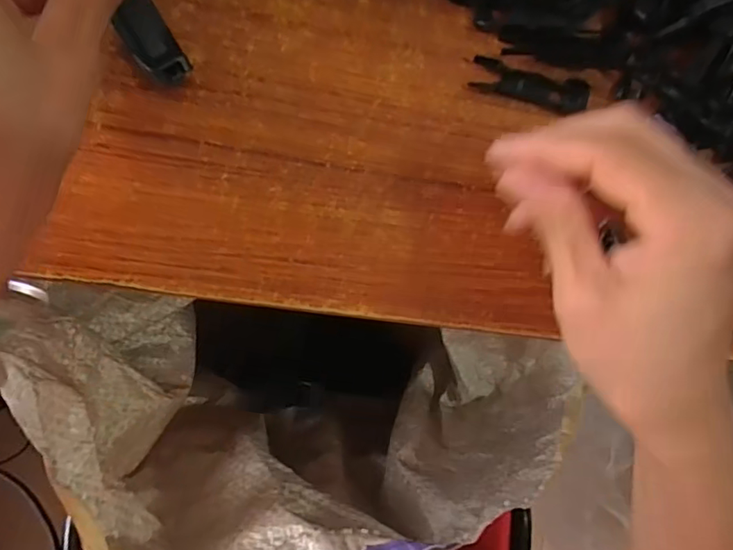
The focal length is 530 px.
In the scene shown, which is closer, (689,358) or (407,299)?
(689,358)

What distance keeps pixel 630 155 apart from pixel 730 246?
39mm

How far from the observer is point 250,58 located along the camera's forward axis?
0.227 metres

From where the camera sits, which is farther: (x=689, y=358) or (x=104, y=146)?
(x=104, y=146)

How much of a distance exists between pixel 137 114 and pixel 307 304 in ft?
0.347

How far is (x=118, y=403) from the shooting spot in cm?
29.5

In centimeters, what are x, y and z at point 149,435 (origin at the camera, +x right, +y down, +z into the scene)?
(-13.1, 9.6, 32.2)

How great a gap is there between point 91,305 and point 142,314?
0.092 ft

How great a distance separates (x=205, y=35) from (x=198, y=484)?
235mm

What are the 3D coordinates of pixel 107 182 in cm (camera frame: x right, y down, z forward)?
(-10.6, -3.8, 21.8)

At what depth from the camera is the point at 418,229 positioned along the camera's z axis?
0.790 ft

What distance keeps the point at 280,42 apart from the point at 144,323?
0.616 ft

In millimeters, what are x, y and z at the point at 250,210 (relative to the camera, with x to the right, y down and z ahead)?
(-50, -28, 229)

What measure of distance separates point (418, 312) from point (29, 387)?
0.180 m

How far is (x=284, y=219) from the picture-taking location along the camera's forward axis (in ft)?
0.760

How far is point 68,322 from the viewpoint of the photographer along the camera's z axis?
278mm

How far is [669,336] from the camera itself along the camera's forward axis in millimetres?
166

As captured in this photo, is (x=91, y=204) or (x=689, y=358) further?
(x=91, y=204)

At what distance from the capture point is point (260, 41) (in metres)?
0.227

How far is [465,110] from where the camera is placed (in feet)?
0.803

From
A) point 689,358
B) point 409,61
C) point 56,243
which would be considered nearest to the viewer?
point 689,358

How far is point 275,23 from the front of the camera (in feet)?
0.749

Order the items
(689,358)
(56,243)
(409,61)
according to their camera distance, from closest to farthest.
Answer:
(689,358) → (56,243) → (409,61)
